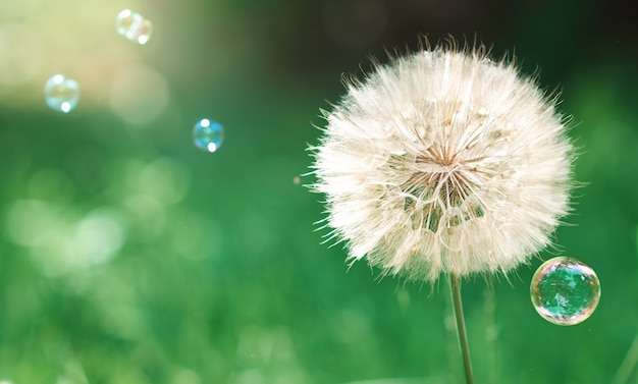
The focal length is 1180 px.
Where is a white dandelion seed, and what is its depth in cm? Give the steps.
Position in the image: (443, 166)
Edges: (313, 170), (572, 158)
Size in the image = √((572 − 313)² + (170 − 158)²) = 259 px
True size ≈ 6.8 cm
Depth = focal length × true size ÷ size in the image = 1180 × 6.8 ÷ 259 = 31.0 cm
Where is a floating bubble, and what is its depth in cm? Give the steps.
Position in the image: (565, 290)
Edges: (532, 277), (597, 304)
Size in the image = √((597 − 532)² + (304 − 277)²) = 70 px
True size ≈ 2.0 cm
Depth = focal length × true size ÷ size in the image = 1180 × 2.0 ÷ 70 = 33.7 cm
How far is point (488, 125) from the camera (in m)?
0.31
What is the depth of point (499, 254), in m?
0.30
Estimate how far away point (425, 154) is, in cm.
30.7
